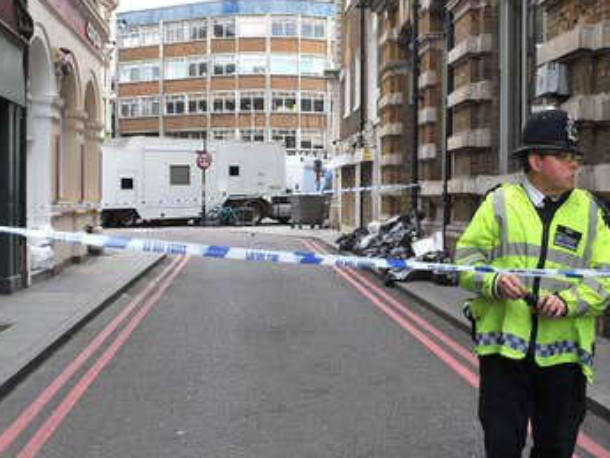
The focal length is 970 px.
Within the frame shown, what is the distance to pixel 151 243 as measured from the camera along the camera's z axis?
276 inches

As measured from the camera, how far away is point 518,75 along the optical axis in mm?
15088

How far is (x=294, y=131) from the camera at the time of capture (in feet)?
245

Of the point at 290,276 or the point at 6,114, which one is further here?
the point at 290,276

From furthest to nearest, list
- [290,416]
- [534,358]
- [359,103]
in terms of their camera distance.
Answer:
[359,103], [290,416], [534,358]

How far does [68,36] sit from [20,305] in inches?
301

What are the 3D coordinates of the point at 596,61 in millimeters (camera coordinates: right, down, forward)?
(3182, -1832, 10461)

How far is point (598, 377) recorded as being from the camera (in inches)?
313

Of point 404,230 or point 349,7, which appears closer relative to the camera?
point 404,230

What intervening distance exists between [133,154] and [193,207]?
3.67 meters

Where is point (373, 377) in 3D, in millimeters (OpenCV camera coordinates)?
(613, 1317, 8573)

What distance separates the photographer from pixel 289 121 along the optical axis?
7451 cm

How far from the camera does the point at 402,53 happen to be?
974 inches

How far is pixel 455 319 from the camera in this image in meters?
11.8

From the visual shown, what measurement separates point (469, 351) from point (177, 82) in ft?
227

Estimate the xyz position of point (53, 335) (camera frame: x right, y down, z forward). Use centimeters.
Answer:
(-266, 112, 1033)

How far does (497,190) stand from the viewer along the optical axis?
4.31m

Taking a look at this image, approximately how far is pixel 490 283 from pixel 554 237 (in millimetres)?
354

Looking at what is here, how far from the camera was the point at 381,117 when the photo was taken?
26.4 metres

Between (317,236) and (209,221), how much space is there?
10973 mm

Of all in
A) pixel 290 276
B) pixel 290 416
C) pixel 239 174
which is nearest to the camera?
pixel 290 416

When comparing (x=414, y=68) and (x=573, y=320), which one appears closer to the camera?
(x=573, y=320)

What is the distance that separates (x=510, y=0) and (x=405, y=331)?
666cm
